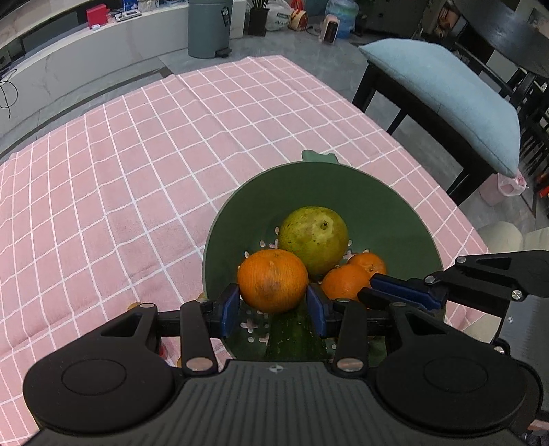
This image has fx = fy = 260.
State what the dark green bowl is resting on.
The dark green bowl is on a table covered with a red and white grid-patterned cloth.
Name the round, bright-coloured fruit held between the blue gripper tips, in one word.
Orange
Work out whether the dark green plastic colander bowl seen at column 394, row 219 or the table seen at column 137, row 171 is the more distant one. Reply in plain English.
Of the dark green plastic colander bowl seen at column 394, row 219 and the table seen at column 137, row 171, the camera is farther from the table.
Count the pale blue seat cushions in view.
There is one pale blue seat cushion.
